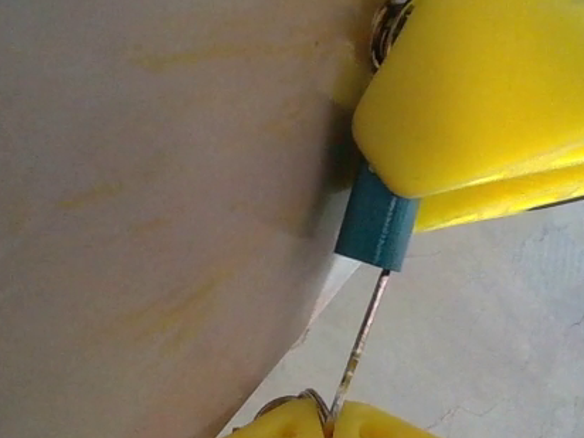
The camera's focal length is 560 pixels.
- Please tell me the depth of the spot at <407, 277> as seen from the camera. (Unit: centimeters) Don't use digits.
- Thirty centimetres
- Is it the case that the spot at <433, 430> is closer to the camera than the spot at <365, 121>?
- No
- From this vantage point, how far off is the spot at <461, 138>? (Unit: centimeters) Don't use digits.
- Seven centimetres
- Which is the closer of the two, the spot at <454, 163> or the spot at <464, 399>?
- The spot at <454, 163>
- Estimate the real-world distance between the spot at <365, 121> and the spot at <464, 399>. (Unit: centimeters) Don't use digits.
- Twenty-three centimetres
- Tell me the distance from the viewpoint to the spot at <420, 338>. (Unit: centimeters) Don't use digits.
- Twenty-eight centimetres
